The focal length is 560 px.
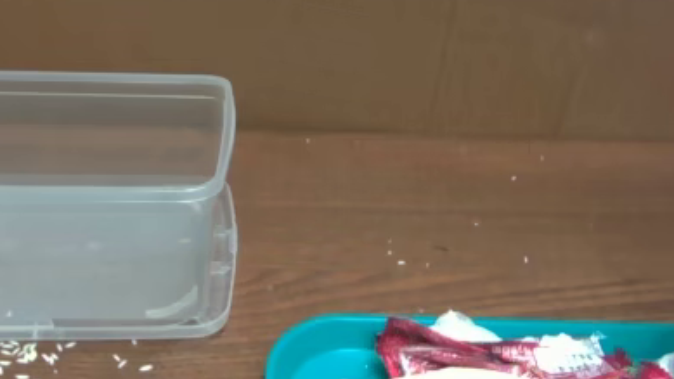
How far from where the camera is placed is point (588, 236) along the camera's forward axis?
0.485m

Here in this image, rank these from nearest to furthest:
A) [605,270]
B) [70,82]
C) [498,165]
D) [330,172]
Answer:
[70,82], [605,270], [330,172], [498,165]

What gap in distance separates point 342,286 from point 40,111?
0.854 feet

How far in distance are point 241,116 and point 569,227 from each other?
1.073ft

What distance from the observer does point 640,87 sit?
2.105 feet

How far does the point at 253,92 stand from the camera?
1.904 ft

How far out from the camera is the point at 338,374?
0.316 m

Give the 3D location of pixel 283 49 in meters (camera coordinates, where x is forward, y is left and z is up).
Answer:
(0.561, 0.055, 0.139)

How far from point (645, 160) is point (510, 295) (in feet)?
1.052

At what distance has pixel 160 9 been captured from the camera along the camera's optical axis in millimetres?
524

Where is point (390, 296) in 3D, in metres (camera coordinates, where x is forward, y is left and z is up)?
(0.386, -0.035, -0.073)

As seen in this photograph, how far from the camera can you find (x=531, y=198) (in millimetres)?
532

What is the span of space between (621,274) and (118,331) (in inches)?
14.08

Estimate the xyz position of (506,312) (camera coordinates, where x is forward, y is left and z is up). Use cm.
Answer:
(38.7, -11.1, -8.2)

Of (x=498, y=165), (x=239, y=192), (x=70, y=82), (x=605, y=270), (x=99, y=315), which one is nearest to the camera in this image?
(x=99, y=315)

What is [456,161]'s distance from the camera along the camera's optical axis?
1.911ft

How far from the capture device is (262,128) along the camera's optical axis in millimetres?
602

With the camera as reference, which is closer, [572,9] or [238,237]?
[238,237]

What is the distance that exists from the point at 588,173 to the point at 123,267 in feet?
1.533

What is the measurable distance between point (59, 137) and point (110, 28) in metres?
0.159

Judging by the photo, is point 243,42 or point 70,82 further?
point 243,42

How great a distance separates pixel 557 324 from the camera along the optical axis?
34.4 centimetres

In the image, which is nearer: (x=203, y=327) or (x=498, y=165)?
(x=203, y=327)
